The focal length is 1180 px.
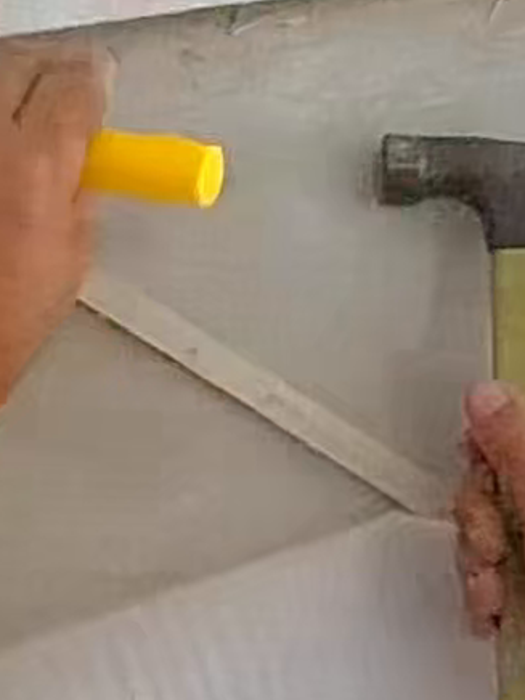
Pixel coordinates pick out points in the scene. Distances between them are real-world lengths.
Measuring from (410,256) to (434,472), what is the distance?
9.0 centimetres

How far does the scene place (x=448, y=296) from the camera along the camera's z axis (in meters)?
0.50

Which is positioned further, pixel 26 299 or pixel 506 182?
pixel 506 182

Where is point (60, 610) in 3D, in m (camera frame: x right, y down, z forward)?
(-0.085, 0.108, 0.505)

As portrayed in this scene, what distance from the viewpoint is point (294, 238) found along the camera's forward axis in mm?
502

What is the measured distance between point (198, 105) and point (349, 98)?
0.213 feet

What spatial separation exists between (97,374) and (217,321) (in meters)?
0.06

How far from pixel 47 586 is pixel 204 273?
0.15 metres

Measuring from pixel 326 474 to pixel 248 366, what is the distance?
56mm

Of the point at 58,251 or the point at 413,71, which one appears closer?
the point at 58,251

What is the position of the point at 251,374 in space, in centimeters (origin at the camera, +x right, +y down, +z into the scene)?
(-0.5, 1.0, 50.8)

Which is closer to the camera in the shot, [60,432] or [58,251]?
[58,251]

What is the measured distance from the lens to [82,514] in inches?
19.93

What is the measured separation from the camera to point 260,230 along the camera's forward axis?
0.50 m

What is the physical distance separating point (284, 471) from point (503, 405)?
0.323 ft

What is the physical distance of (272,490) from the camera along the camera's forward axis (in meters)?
0.51

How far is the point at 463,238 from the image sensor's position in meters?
0.49

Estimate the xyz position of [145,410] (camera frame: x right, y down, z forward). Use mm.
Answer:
(-50, 25, 505)

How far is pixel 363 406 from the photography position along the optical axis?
1.663 feet

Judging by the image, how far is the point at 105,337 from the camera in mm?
499

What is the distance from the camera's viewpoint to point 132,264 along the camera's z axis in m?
0.49
